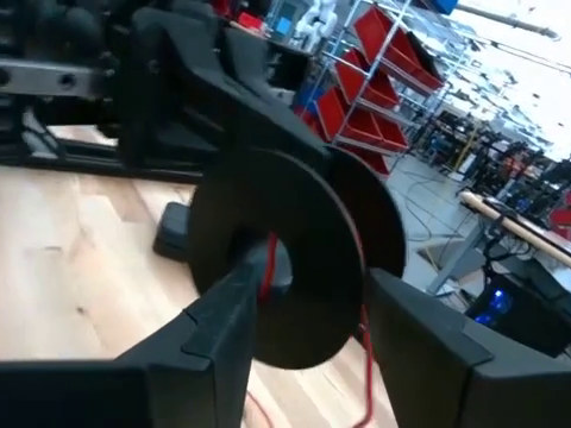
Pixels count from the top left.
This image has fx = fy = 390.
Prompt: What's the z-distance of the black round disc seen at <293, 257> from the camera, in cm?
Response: About 10.7 cm

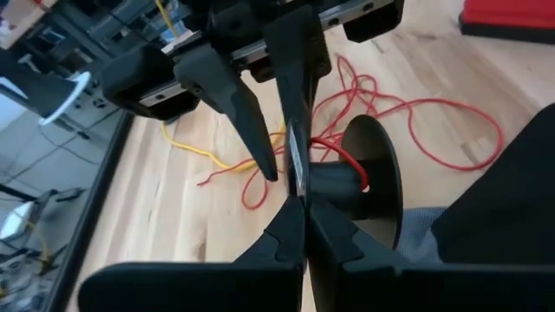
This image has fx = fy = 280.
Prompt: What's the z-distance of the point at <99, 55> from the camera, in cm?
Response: About 217.8 cm

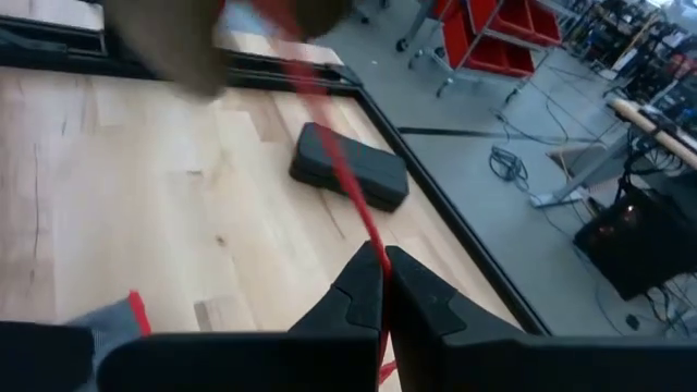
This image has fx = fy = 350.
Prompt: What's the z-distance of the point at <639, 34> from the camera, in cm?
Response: About 413.0 cm

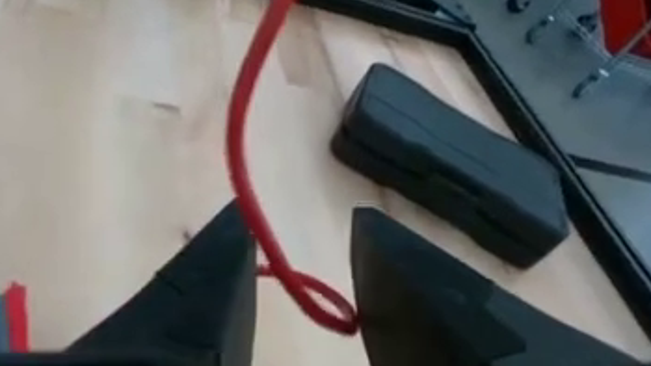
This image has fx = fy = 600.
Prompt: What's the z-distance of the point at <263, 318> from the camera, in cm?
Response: About 29.1 cm

